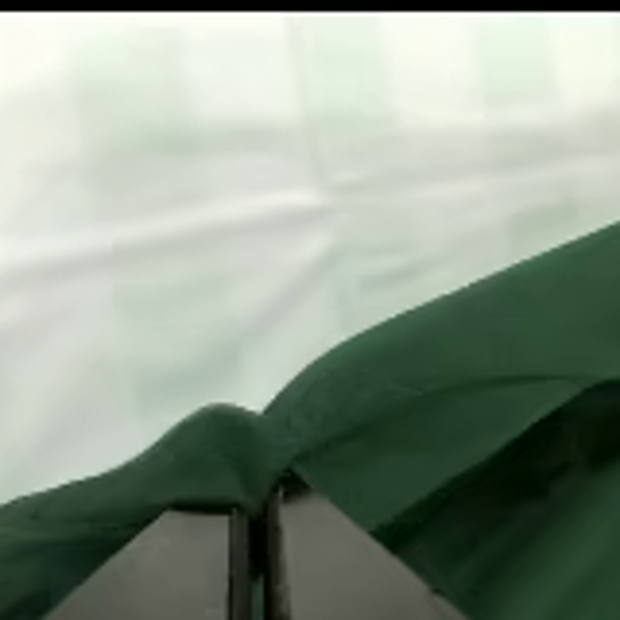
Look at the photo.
### distance from camera to the surface at (x=428, y=94)?
approximately 34.2 cm

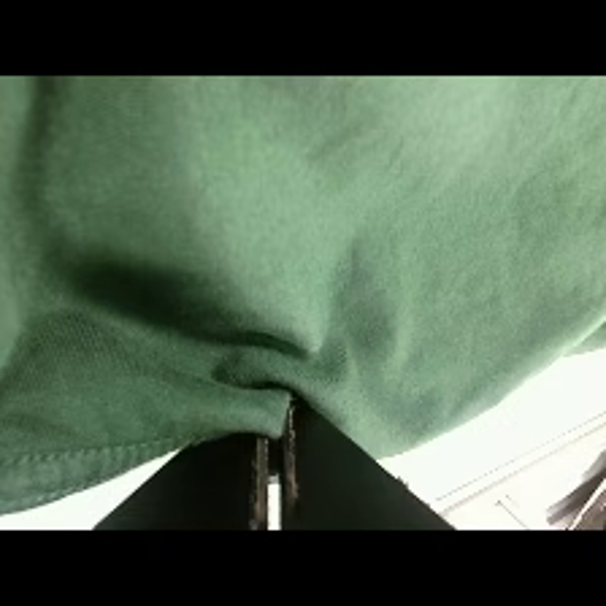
### distance from camera to the surface at (x=601, y=428)?
approximately 44.3 cm

